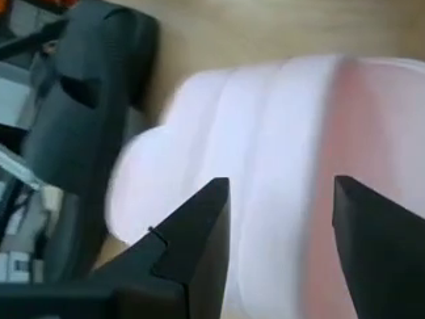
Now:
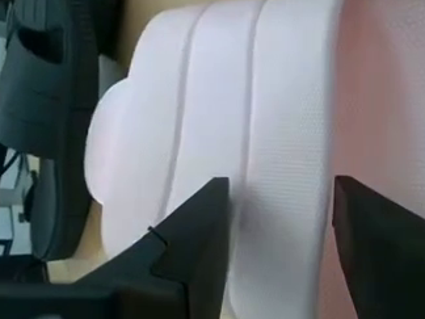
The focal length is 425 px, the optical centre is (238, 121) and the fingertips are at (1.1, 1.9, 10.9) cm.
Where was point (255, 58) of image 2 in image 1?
[264, 108]
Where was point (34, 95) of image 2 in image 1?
[69, 134]
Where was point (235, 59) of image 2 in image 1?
[249, 109]
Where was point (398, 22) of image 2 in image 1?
[380, 84]
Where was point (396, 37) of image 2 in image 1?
[378, 94]
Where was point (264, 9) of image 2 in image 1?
[279, 73]
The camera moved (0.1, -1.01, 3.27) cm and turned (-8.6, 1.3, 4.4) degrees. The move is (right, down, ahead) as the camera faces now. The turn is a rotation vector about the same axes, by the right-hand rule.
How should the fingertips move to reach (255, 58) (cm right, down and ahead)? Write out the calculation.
Match in image 1: (264, 108)
Lens distortion: small
With the camera's turn undone = (264, 108) rotated by (8.6, -1.3, -4.4) degrees = (251, 42)
Parallax in y = 42 - 58 = -16 px
Pixels from centre = 42 - 121 = -79 px
Depth = (focal length * move down - pixels from centre * move ahead) / parallax = (425 * (-1.01) - (-79) * 3.27) / (-16) = (-429.25 - (-258.33)) / (-16) = -170.92 / (-16) = 10.7 cm
Right of the camera = (x - centre x) * depth / focal length = (255 - 238) * 10.7 / 425 = 0.4 cm
Down from the camera = (y - centre y) * depth / focal length = (58 - 121) * 10.7 / 425 = -1.6 cm
From the fingertips = (right, down, depth) - fingertips = (0.4, -1.6, 10.7) - (1.1, 1.9, 10.9) = (-0.7, -3.5, -0.2) cm
Between the fingers? no
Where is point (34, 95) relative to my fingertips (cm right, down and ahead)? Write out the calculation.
Match in image 1: (69, 134)
Lens distortion: small
With the camera's turn undone = (69, 134) rotated by (8.6, -1.3, -4.4) degrees = (56, 83)
Parallax in x = 56 - 34 = 22 px
Pixels from centre = 56 - 238 = -182 px
Depth = (focal length * move right - pixels from centre * move ahead) / parallax = (425 * 0.1 - (-182) * 3.27) / 22 = (42.5 - (-595.14)) / 22 = 637.64 / 22 = 29.0 cm
Right of the camera = (x - centre x) * depth / focal length = (34 - 238) * 29.0 / 425 = -13.9 cm
Down from the camera = (y - centre y) * depth / focal length = (95 - 121) * 29.0 / 425 = -1.8 cm
From the fingertips = (right, down, depth) - fingertips = (-13.9, -1.8, 29.0) - (1.1, 1.9, 10.9) = (-15.0, -3.7, 18.1) cm
Between the fingers? no
